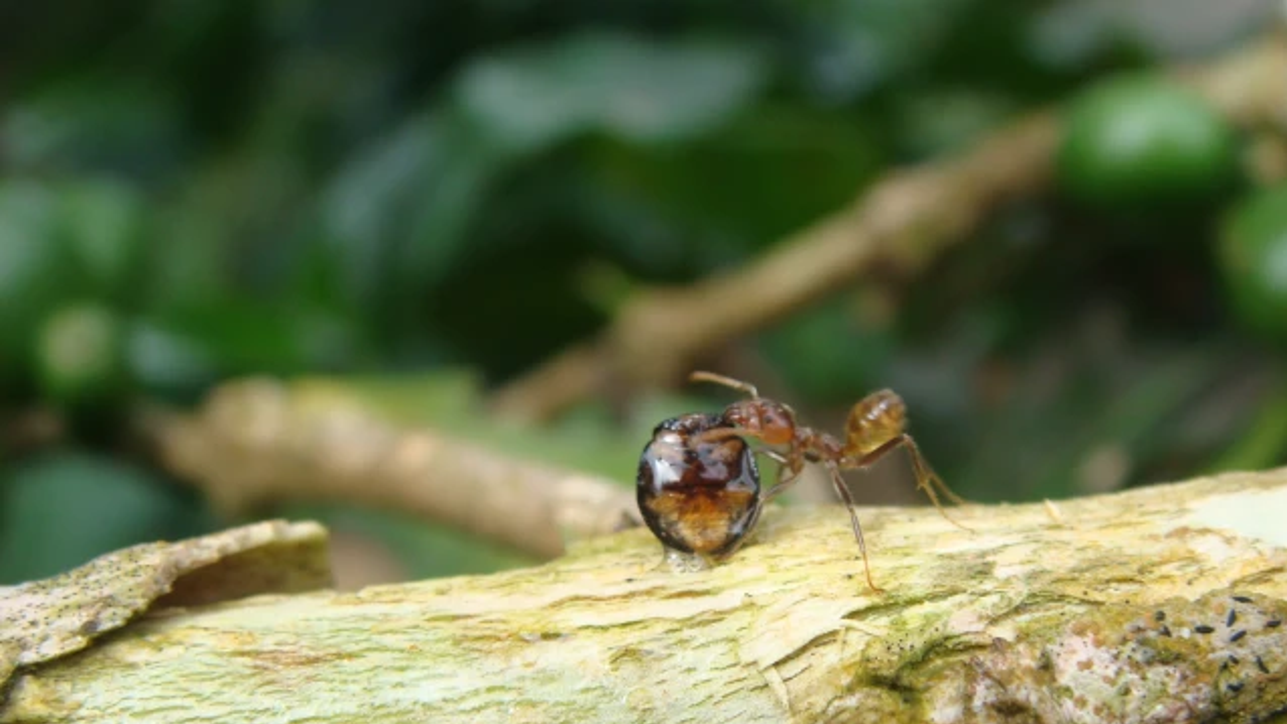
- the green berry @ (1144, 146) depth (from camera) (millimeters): 124
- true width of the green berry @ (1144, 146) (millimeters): 11
